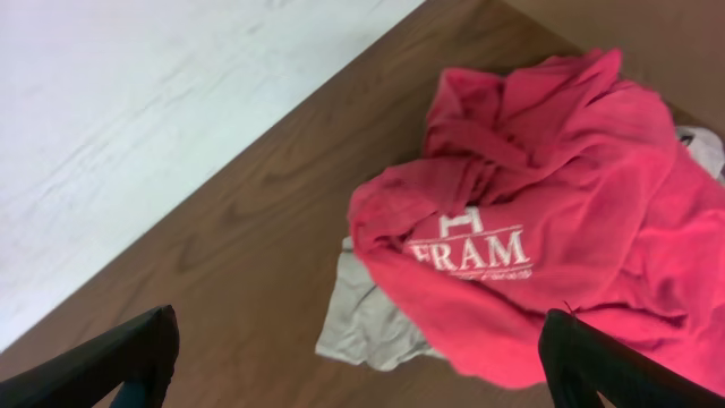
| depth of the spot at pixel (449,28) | 48.5 cm |
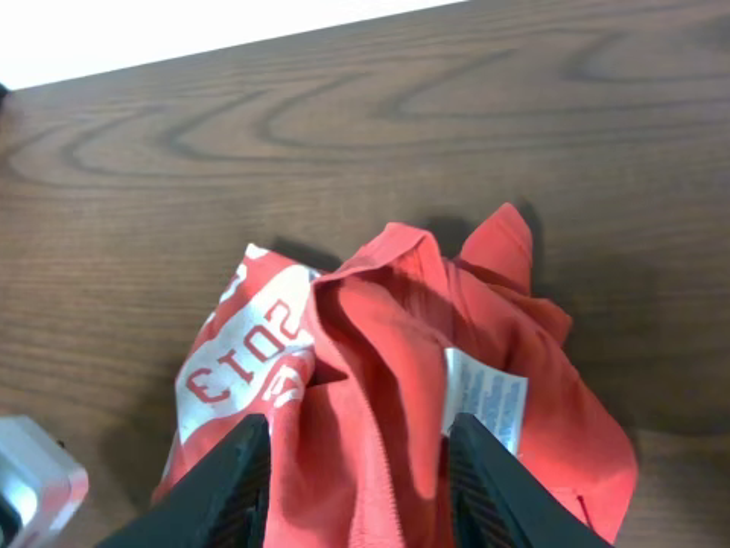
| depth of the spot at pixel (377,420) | 19.0 cm |
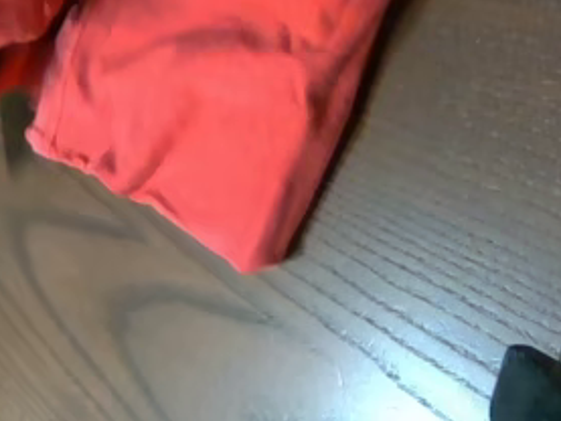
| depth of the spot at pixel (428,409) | 23.6 cm |
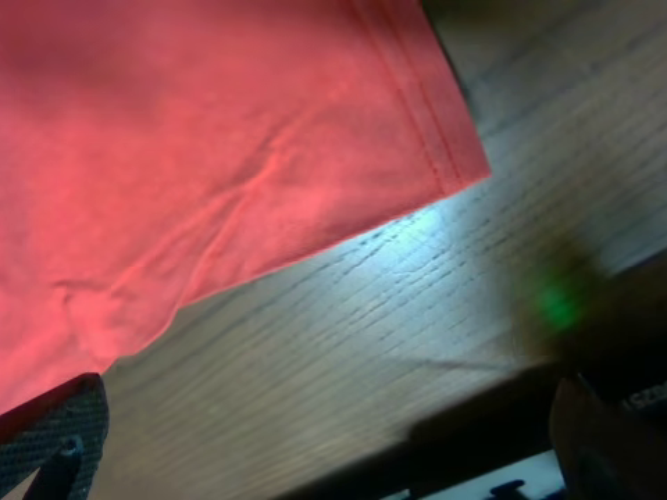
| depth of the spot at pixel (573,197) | 14.8 cm |
